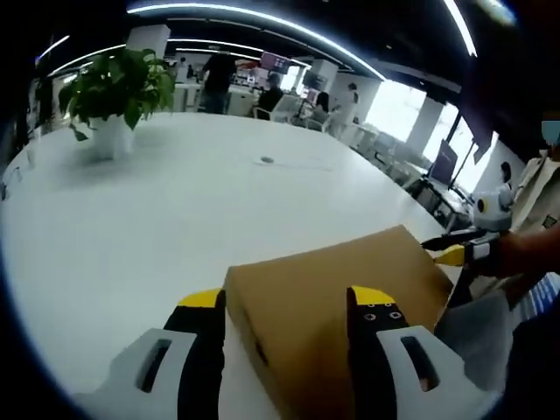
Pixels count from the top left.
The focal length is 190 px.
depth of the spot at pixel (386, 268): 19 cm
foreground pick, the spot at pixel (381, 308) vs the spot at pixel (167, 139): The spot at pixel (381, 308)
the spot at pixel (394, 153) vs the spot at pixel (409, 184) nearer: The spot at pixel (409, 184)
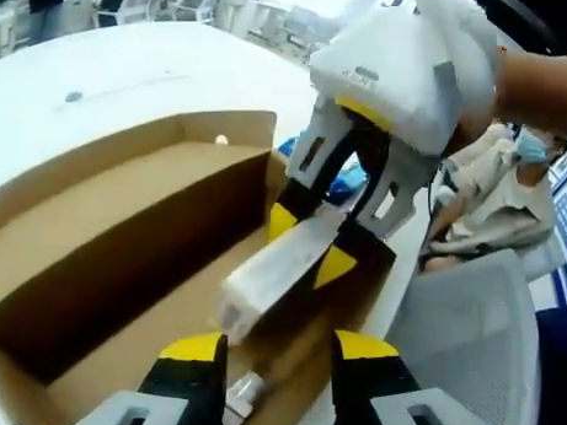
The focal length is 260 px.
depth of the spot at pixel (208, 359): 8 cm
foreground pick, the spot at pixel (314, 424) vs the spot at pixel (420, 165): The spot at pixel (420, 165)
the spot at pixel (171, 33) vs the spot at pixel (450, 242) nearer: The spot at pixel (171, 33)
